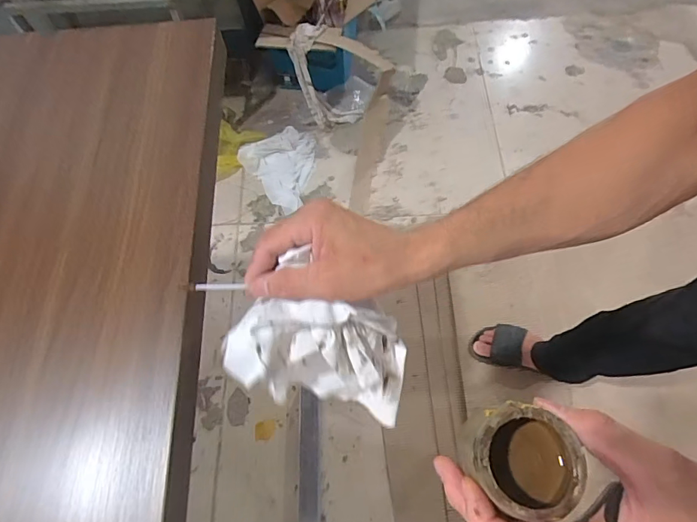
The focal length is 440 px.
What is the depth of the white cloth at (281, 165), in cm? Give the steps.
Edges: (247, 144), (298, 208)
Physical span ≈ 25.4 cm
Apparent span = √((298 - 247)² + (208 - 144)²) = 82 px
Distance from the camera = focal length · physical span / apparent span = 440 · 25.4 / 82 = 136.3 cm
